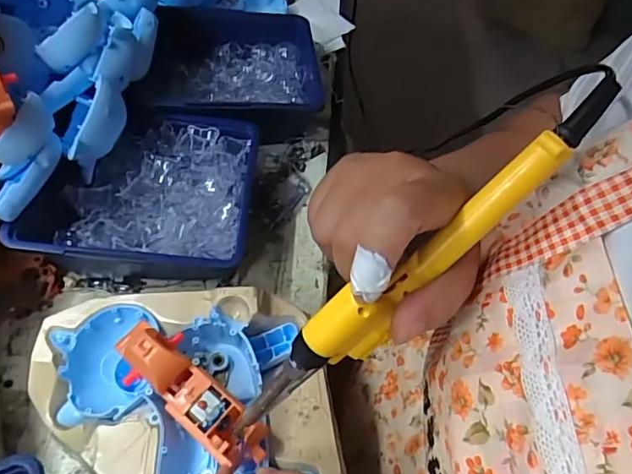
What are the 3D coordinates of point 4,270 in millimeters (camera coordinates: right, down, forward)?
(-241, 26, 393)

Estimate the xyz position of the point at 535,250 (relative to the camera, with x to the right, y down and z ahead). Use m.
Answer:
(0.104, 0.006, 0.240)

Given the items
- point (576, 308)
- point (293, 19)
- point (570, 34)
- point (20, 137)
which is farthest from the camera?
point (570, 34)

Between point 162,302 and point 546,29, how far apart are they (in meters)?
1.65

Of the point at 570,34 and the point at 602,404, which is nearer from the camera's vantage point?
the point at 602,404

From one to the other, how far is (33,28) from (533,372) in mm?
420

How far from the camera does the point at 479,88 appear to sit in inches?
63.59

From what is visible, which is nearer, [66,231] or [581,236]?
[581,236]

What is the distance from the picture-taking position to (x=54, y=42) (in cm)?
35.9

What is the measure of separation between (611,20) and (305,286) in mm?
1771

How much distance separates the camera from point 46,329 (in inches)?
13.25

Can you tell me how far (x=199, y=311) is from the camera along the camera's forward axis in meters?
0.34

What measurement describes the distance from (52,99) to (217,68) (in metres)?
0.18

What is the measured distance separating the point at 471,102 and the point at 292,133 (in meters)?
1.29

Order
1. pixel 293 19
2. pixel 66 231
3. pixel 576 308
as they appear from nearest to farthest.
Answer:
pixel 576 308, pixel 66 231, pixel 293 19

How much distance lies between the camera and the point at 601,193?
8.74 inches

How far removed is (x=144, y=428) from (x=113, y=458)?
2.2 cm

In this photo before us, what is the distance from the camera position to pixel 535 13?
1.54m

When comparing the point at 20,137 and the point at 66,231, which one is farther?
the point at 66,231

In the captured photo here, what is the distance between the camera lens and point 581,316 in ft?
0.69

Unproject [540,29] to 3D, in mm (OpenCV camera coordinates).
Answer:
(704, -651, 1584)

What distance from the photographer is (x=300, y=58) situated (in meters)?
0.51

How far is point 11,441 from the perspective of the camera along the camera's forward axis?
13.56 inches
